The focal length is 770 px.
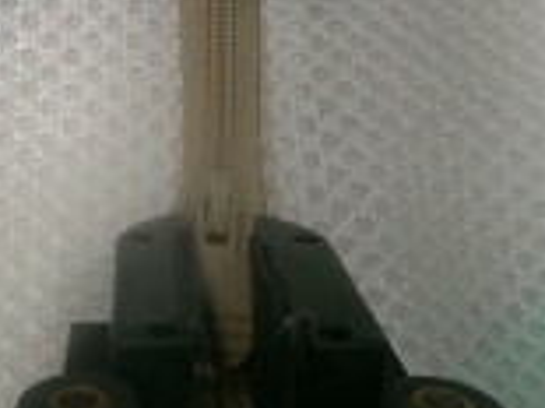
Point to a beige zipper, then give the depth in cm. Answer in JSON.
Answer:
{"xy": [223, 40], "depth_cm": 11.0}

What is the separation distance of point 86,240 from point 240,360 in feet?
0.113

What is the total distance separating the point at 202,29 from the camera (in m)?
0.108

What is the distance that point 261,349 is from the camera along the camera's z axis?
85 mm

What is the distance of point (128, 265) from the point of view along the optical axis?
8.3 cm

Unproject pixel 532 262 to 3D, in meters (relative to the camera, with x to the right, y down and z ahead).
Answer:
(0.040, 0.009, 0.128)

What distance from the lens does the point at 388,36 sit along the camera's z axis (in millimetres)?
129

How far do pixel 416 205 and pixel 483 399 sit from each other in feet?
0.181

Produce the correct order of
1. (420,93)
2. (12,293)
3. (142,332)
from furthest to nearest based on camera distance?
(420,93)
(12,293)
(142,332)

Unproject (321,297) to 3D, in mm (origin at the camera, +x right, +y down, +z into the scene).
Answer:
(5, 9, 78)

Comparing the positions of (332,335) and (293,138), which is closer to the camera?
(332,335)

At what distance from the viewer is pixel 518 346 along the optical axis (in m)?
0.125

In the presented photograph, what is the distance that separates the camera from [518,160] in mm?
130

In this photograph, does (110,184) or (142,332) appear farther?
(110,184)

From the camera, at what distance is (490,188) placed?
12.8 centimetres

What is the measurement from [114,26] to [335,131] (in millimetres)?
38

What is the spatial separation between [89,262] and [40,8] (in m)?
0.039

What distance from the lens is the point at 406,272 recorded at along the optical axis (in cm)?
12.2
